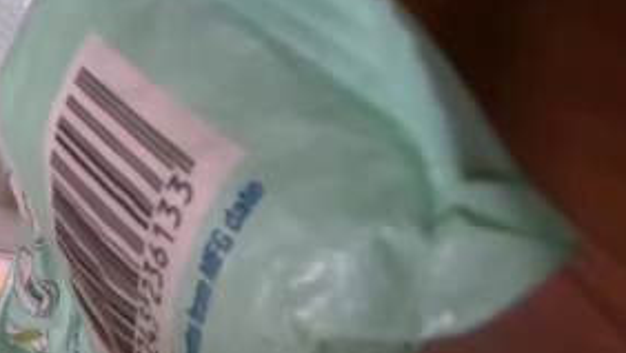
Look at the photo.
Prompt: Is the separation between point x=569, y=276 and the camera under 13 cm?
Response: No.

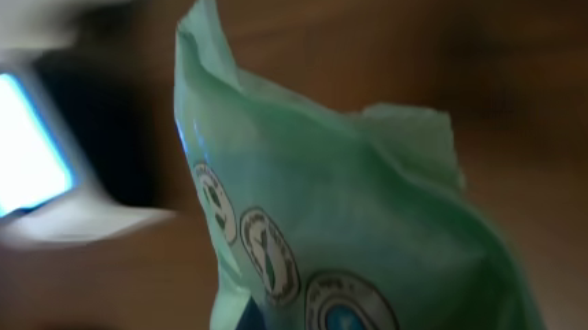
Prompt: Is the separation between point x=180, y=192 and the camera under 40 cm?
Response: Yes.

